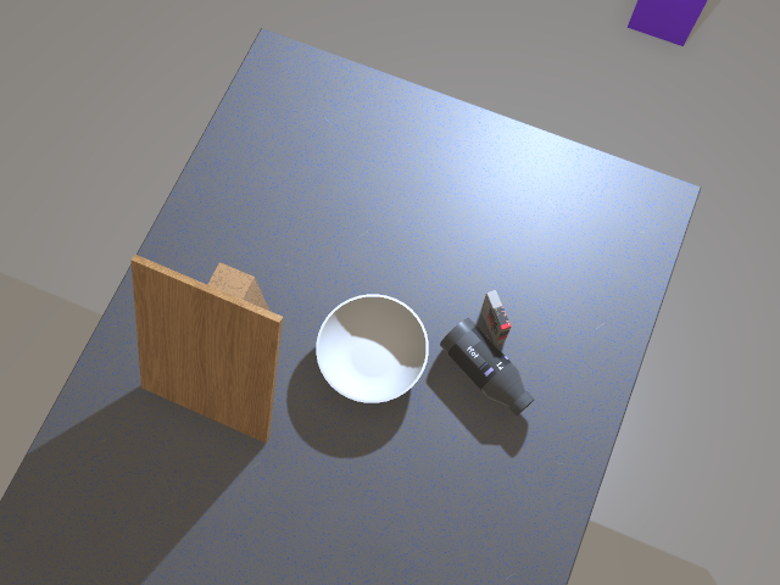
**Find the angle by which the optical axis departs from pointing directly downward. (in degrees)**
19

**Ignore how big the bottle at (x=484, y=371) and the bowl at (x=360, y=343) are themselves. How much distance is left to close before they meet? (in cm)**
1.8

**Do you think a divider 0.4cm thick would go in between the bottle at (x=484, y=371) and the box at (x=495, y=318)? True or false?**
True

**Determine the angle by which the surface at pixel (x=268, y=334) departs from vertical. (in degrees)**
25

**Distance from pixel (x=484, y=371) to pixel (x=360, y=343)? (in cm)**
16.3

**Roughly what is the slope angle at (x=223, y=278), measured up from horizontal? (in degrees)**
0

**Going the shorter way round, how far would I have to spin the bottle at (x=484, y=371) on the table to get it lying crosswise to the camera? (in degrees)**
49

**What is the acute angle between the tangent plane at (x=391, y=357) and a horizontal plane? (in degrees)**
1

